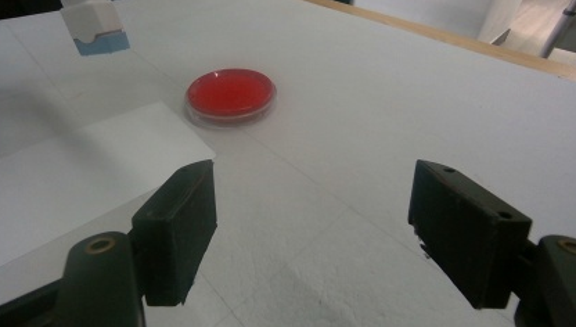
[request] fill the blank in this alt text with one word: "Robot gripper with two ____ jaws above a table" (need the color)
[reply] black
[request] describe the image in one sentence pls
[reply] A round, shallow clear dish with a red top or contents sits on a pale tabletop beside a white sheet, with two dark gripper jaws in the foreground.
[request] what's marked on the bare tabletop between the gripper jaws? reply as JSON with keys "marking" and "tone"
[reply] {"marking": "thin straight lines", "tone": "dark"}
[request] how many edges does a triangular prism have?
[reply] 9 edges
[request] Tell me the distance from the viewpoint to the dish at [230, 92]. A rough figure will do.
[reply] 263 mm
